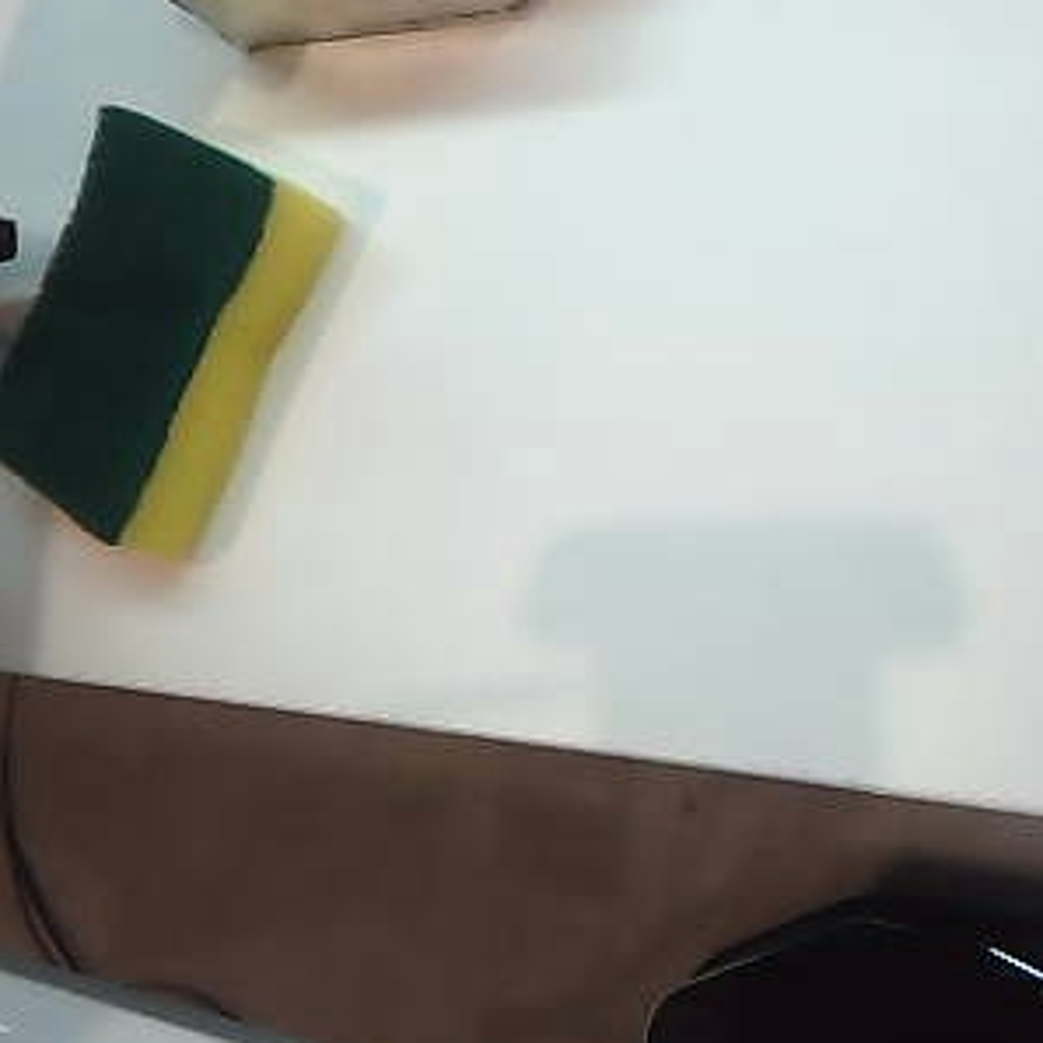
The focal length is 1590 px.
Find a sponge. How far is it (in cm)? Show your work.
Position in the image: (187, 260)
Edge pixels: (66, 512), (227, 155)
Size in the image = √((227 - 66)² + (512 - 155)²) = 392 px
Actual size ≈ 10.1 cm
Distance = focal length · actual size / size in the image = 1590 · 10.1 / 392 = 41.0 cm
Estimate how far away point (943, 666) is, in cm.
31.0
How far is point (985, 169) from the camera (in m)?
0.32
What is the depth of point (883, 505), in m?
0.32
